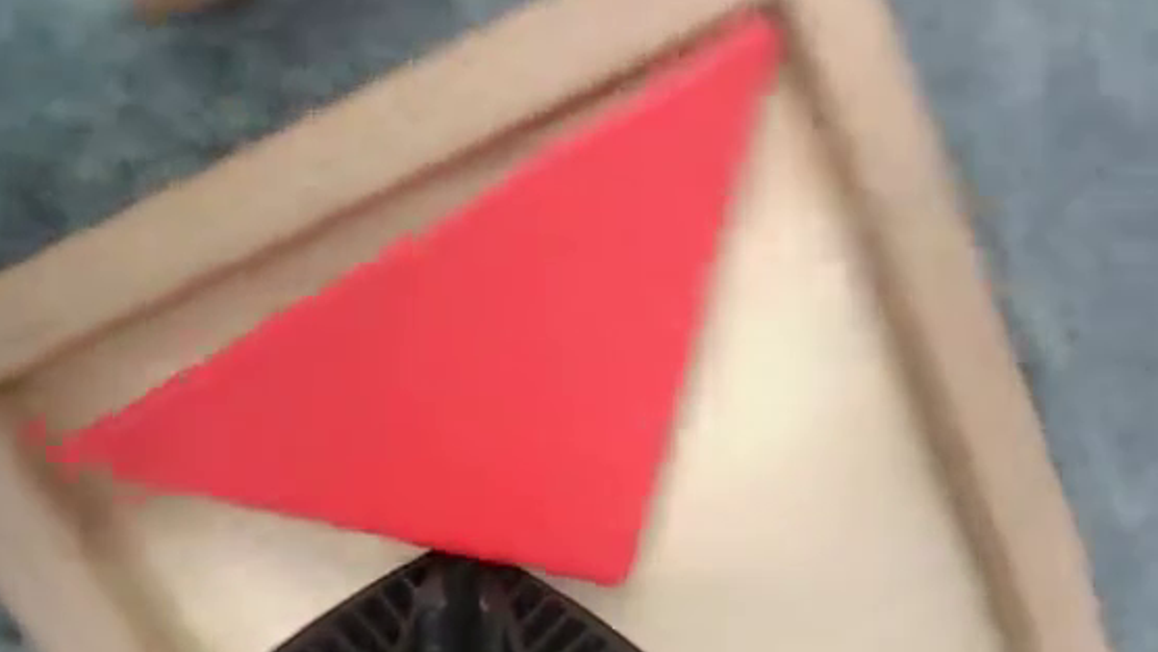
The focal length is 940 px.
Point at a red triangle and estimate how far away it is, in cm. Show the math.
Position in the image: (452, 396)
Endpoints: (408, 238), (615, 580)
Apparent size = √((615 - 408)² + (580 - 238)²) = 400 px
Physical size ≈ 5.1 cm
Depth = focal length × physical size / apparent size = 940 × 5.1 / 400 = 12.0 cm
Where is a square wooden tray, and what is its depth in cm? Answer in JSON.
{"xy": [932, 307], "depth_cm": 12.2}
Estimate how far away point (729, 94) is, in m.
0.11
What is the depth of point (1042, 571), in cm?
13.2
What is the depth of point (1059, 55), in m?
0.12
